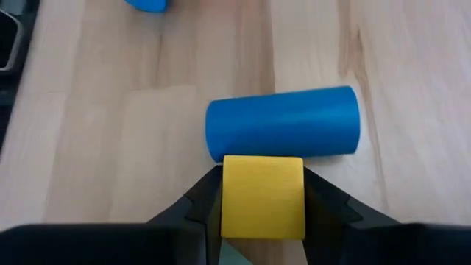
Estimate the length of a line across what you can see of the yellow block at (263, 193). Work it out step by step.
True size ≈ 2.9 cm
Opposite edges: (262, 239), (265, 156)
Size in pixels = √((265 − 262)² + (239 − 156)²) = 83 px
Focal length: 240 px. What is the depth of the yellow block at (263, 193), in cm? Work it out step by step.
Depth = focal length × true size ÷ size in pixels = 240 × 2.9 ÷ 83 = 8.4 cm
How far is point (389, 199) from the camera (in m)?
0.11
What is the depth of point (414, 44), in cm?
12.1
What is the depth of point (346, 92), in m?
0.10
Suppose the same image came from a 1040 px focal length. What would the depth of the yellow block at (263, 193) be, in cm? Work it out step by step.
Depth = focal length × true size ÷ size in pixels = 1040 × 2.9 ÷ 83 = 36.3 cm
